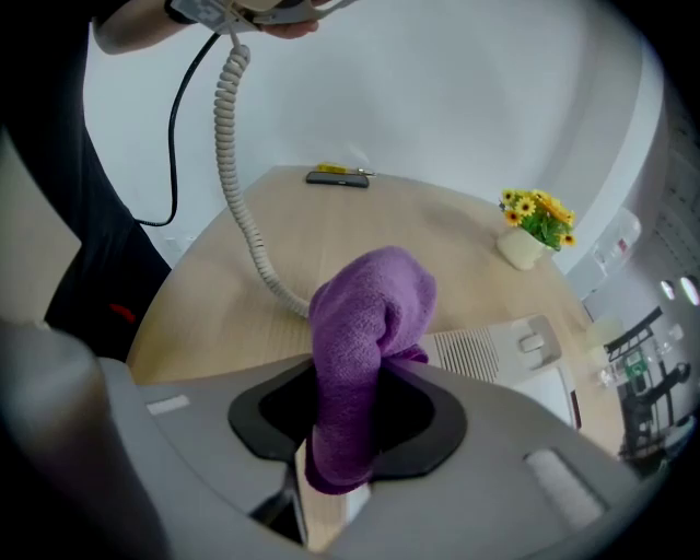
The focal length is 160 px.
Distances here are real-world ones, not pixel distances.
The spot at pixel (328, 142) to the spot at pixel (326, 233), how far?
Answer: They're about 429 mm apart.
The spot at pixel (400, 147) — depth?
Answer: Maybe 474 mm.
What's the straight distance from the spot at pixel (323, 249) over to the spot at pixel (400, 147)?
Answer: 520 mm
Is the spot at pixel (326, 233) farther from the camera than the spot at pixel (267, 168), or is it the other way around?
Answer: Probably the spot at pixel (267, 168).
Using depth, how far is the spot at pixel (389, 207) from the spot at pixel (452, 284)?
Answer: The distance is about 224 mm.
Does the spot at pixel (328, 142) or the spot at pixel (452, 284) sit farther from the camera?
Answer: The more distant is the spot at pixel (328, 142).
